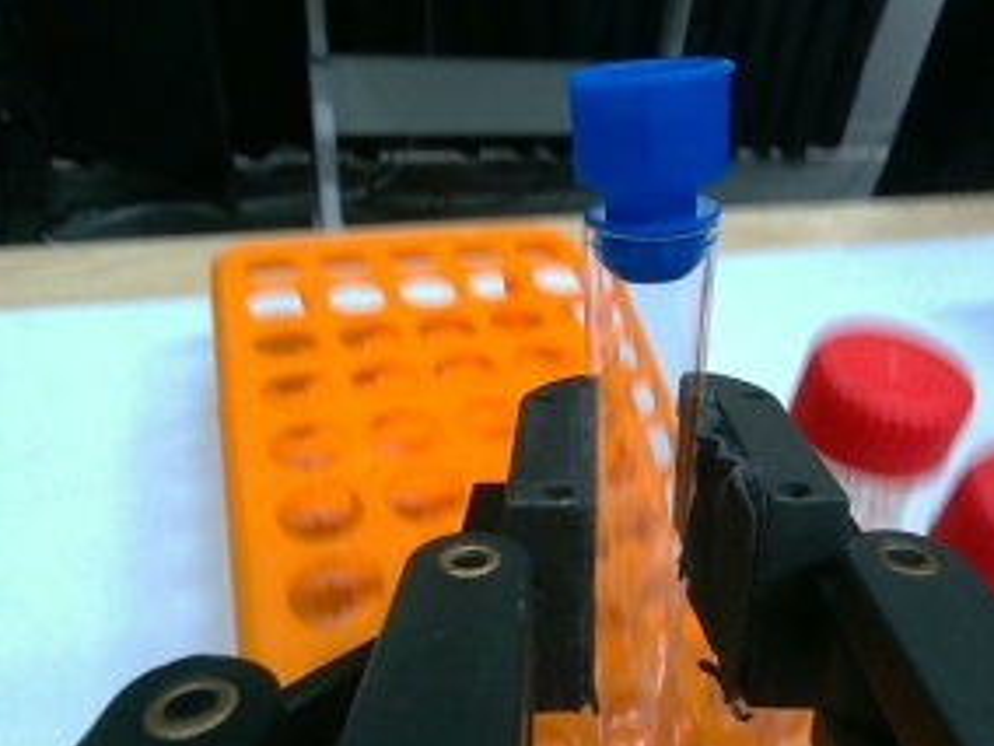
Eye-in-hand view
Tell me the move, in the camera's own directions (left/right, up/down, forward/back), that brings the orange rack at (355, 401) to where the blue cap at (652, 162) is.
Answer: 0.062 m right; 0.017 m up; 0.130 m back
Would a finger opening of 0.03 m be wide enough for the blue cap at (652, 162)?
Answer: yep
